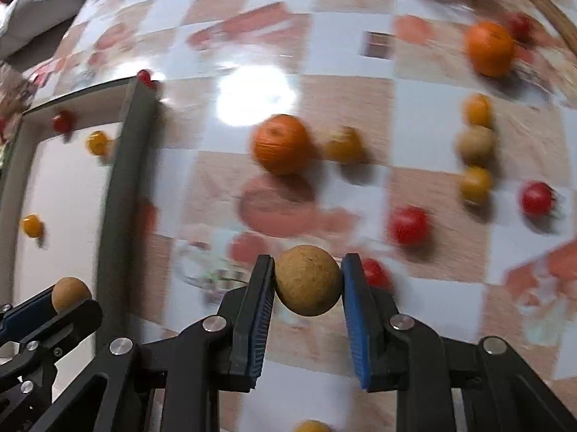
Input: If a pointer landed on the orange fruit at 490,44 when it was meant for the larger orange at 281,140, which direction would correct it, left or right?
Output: left
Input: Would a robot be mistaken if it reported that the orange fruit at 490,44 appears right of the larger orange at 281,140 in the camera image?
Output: no
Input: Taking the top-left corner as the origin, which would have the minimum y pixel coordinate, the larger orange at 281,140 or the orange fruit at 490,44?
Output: the orange fruit
